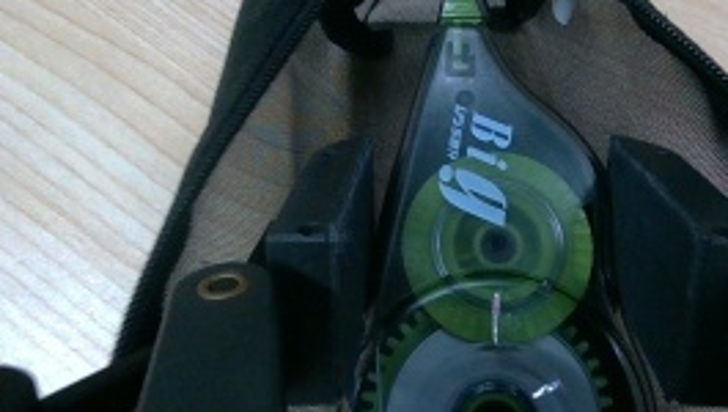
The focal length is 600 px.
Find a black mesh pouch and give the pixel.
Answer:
[262,89]

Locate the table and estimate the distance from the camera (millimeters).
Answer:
(15, 105), 191 millimeters

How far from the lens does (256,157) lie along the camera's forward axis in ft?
0.573

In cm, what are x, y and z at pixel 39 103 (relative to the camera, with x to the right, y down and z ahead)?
(-9.8, -3.2, 19.0)

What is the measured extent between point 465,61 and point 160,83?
0.406 feet

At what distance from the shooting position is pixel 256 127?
17.7cm

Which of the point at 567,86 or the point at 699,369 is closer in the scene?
the point at 699,369

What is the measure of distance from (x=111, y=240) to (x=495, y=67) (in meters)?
0.128

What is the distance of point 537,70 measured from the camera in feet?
0.556

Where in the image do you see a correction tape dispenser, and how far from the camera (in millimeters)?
(490, 284), 79 millimeters

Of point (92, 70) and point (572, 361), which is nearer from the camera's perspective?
point (572, 361)

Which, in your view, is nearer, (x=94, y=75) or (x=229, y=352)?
(x=229, y=352)

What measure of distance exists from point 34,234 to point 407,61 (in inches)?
4.59

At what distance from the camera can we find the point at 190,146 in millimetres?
180

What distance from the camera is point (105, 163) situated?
18.2 cm

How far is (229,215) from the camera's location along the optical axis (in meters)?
0.171

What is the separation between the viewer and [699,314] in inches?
2.66

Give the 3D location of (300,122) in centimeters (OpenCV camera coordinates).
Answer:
(-1.8, -2.5, 17.6)

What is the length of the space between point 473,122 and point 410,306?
0.028 m

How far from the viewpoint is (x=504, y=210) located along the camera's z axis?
0.081m
